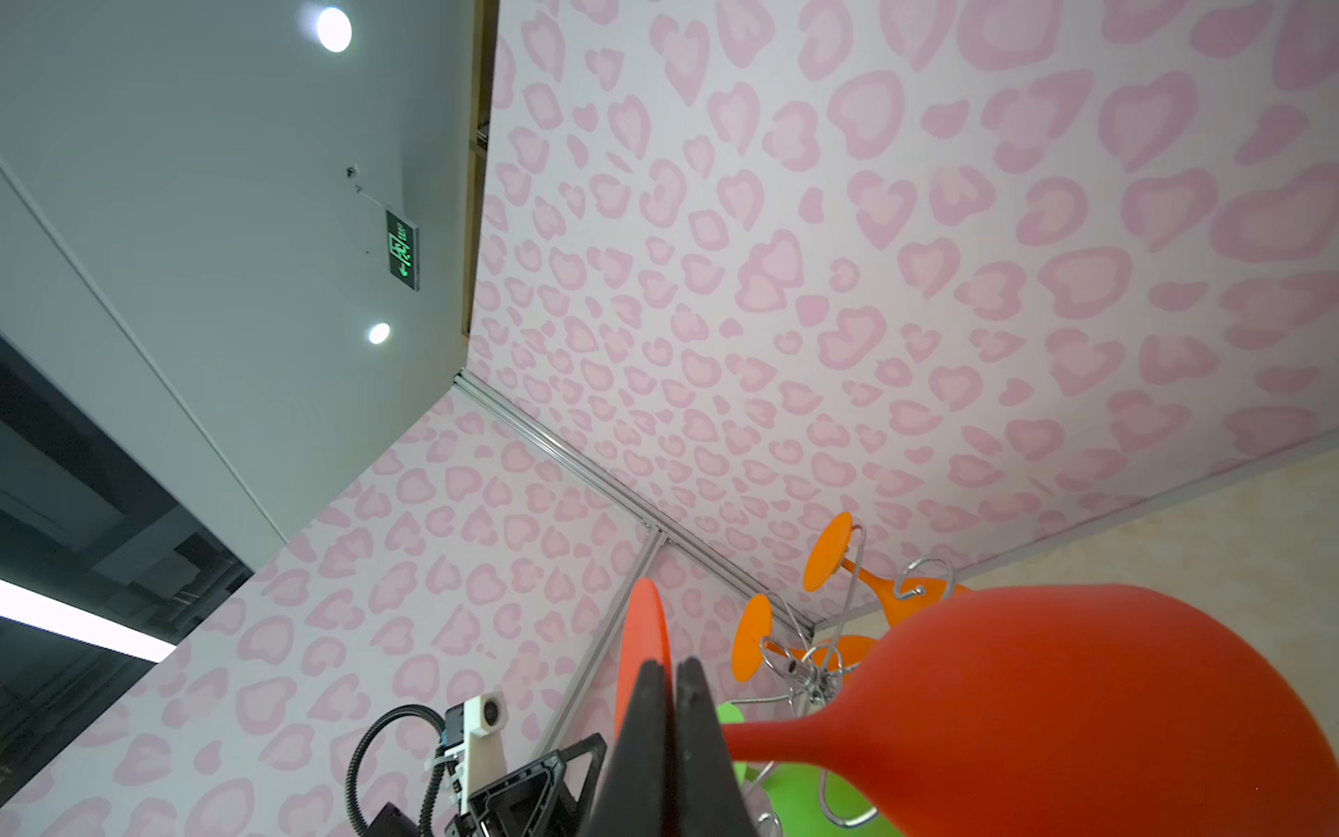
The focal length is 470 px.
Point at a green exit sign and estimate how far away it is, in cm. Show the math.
Position in the image: (402, 234)
Opposite edges: (401, 218), (404, 283)
Span in the image = √((404 − 401)² + (283 − 218)²) = 65 px
Actual span ≈ 29.8 cm
Depth = focal length × actual span / span in the image = 470 × 29.8 / 65 = 215.5 cm
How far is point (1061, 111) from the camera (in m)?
0.40
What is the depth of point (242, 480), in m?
2.23
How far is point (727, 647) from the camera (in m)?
0.99
